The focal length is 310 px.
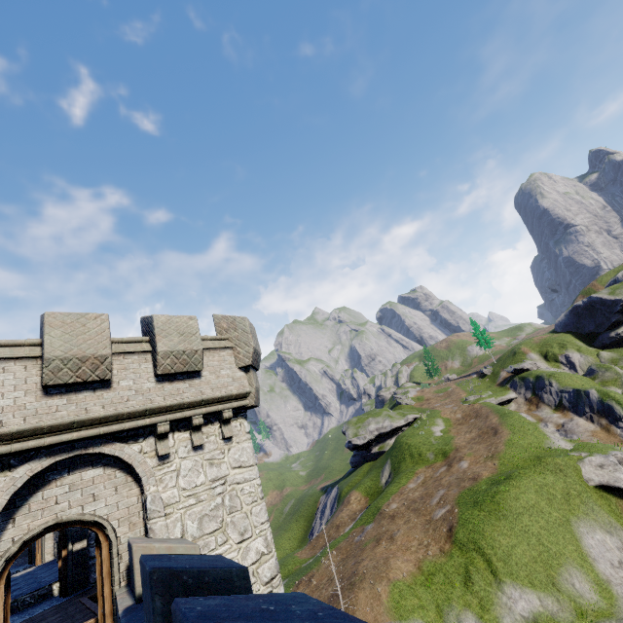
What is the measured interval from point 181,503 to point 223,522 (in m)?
1.38

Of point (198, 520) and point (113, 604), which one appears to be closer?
point (113, 604)

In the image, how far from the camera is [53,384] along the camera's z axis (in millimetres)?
7344

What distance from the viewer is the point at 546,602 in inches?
754

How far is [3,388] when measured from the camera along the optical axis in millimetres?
6949

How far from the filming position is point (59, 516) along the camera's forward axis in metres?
7.22

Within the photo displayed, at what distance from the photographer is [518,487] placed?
2455cm

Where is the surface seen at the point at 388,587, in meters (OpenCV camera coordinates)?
(5.40, 19.24, 21.72)

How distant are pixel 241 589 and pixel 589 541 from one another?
2878cm

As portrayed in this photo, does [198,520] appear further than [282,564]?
No

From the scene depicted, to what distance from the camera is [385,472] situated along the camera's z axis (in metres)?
42.3

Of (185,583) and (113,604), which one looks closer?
(185,583)

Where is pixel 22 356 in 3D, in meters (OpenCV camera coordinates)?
(-6.82, 1.07, 7.36)

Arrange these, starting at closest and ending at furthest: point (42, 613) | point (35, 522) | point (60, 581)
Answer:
point (35, 522) → point (42, 613) → point (60, 581)

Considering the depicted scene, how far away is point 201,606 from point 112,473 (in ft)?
23.8

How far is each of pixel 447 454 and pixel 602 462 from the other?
1526 centimetres

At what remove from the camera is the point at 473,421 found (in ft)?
139

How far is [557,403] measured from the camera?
41344 millimetres

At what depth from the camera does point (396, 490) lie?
113ft

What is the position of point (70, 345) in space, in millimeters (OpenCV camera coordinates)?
(-5946, 829, 7688)

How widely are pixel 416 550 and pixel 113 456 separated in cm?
2599

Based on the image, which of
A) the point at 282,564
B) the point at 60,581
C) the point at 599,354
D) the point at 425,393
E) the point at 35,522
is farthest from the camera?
the point at 425,393

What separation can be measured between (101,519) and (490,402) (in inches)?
2020
